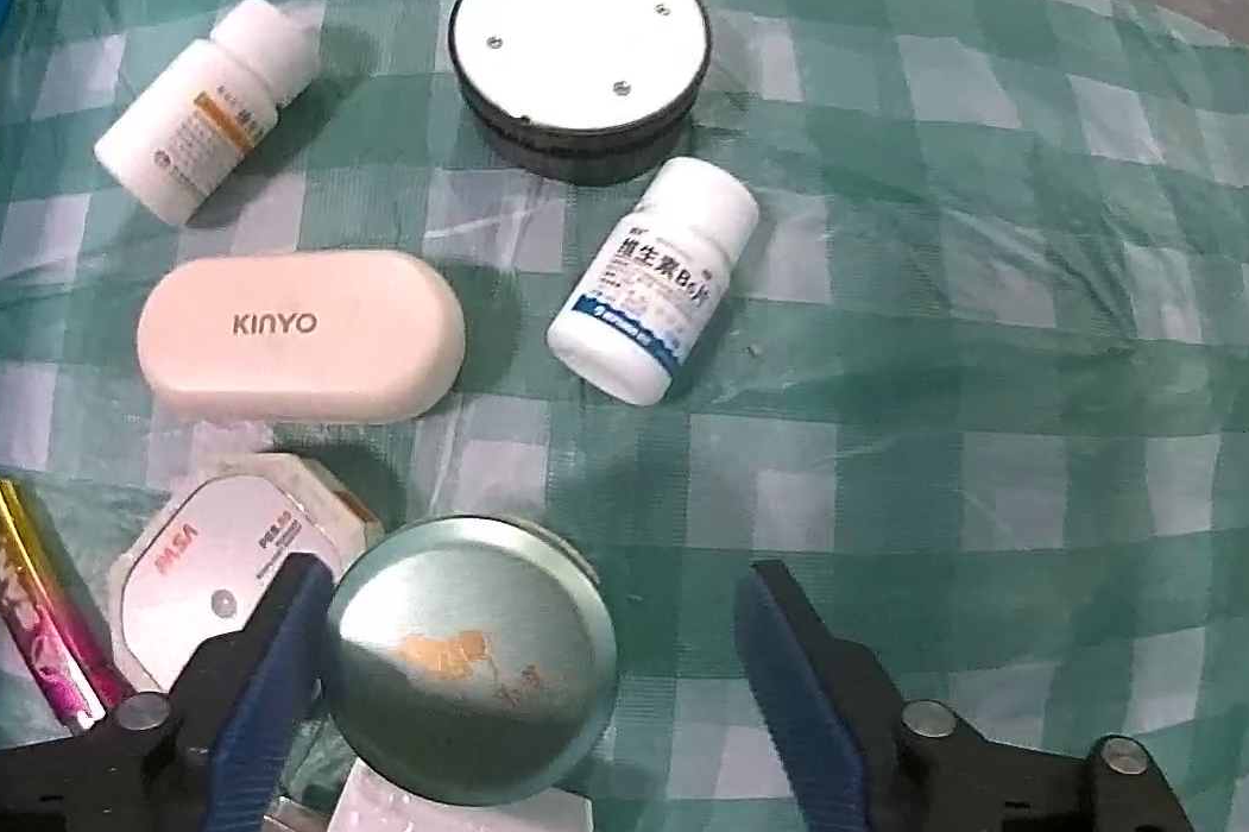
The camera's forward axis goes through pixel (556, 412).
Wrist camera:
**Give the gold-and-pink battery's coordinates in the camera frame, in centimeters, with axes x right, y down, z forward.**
-12.4, 5.8, 15.2

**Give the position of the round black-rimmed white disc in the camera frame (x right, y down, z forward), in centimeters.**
1.2, -7.4, 15.1

